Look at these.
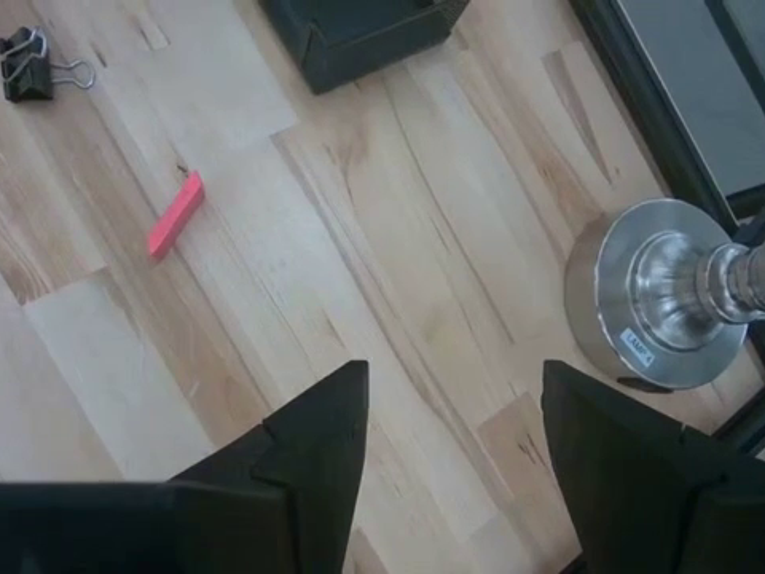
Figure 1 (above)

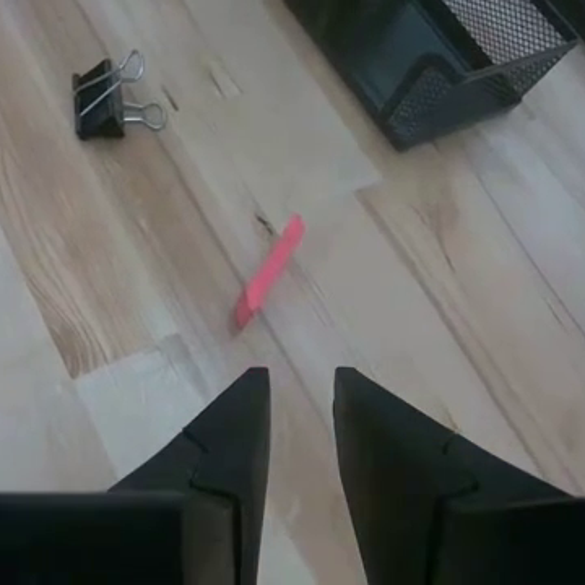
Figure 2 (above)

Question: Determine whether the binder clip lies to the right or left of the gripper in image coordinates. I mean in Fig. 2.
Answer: left

